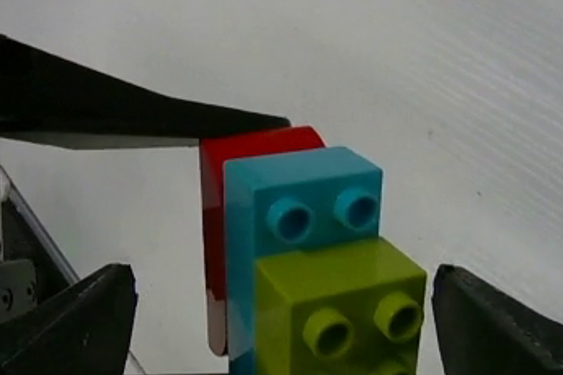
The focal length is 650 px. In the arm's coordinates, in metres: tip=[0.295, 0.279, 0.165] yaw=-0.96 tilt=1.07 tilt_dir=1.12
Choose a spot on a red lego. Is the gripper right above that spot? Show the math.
Red lego: pixel (284, 141)
Spot straight below the gripper: (281, 278)
Error right in the picture ≈ -0.012 m
Error up in the picture ≈ 0.033 m
Picture right, in the arm's axes = (cos(yaw), sin(yaw)) = (cos(-0.96), sin(-0.96)) = (0.574, -0.819)
Picture up, in the arm's axes = (-sin(yaw), cos(yaw)) = (0.819, 0.574)
Move = error right × picture right + error up × picture up = -0.012 × (0.574, -0.819) + 0.033 × (0.819, 0.574) = (0.020, 0.029) m
Goal = tip + move = (0.295, 0.279) + (0.020, 0.029) = (0.315, 0.308) m
Length of the move = √(0.020² + 0.029²) = 0.035 m
Lined up (within 0.02 m)? 0.035 ≥ 0.02, so no
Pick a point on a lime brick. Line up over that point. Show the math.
Lime brick: pixel (340, 308)
Spot straight below the gripper: (281, 278)
Error right in the picture ≈ 0.024 m
Error up in the picture ≈ -0.003 m
Picture right, in the arm's axes = (cos(yaw), sin(yaw)) = (cos(-0.96), sin(-0.96)) = (0.574, -0.819)
Picture up, in the arm's axes = (-sin(yaw), cos(yaw)) = (0.819, 0.574)
Move = error right × picture right + error up × picture up = 0.024 × (0.574, -0.819) + (-0.003) × (0.819, 0.574) = (0.011, -0.021) m
Goal = tip + move = (0.295, 0.279) + (0.011, -0.021) = (0.306, 0.258) m
Length of the move = √(0.011² + (-0.021)²) = 0.024 m
Lined up before the move (within 0.02 m)? 0.024 ≥ 0.02, so no
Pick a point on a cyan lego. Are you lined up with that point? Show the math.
Cyan lego: pixel (307, 199)
Spot straight below the gripper: (281, 278)
Error right in the picture ≈ 0.012 m
Error up in the picture ≈ 0.019 m
Picture right, in the arm's axes = (cos(yaw), sin(yaw)) = (cos(-0.96), sin(-0.96)) = (0.574, -0.819)
Picture up, in the arm's axes = (-sin(yaw), cos(yaw)) = (0.819, 0.574)
Move = error right × picture right + error up × picture up = 0.012 × (0.574, -0.819) + 0.019 × (0.819, 0.574) = (0.022, 0.001) m
Goal = tip + move = (0.295, 0.279) + (0.022, 0.001) = (0.317, 0.280) m
Length of the move = √(0.022² + 0.001²) = 0.022 m
Lined up (within 0.02 m)? 0.022 ≥ 0.02, so no
